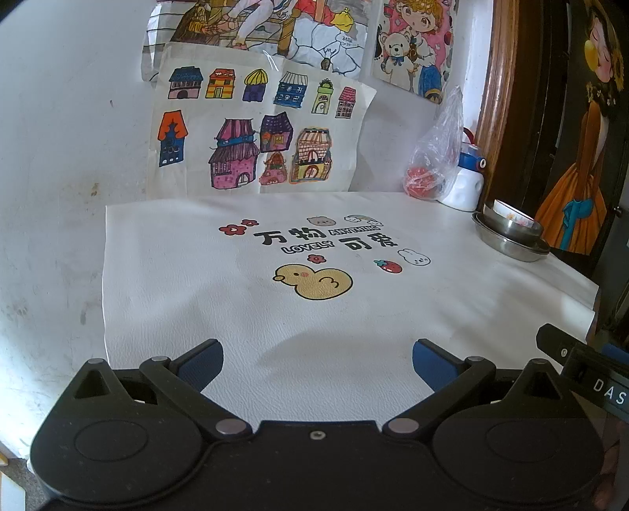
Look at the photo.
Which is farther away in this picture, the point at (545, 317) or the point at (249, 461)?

point at (545, 317)

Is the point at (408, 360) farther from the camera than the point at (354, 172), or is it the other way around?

point at (354, 172)

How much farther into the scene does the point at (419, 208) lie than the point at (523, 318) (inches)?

11.9

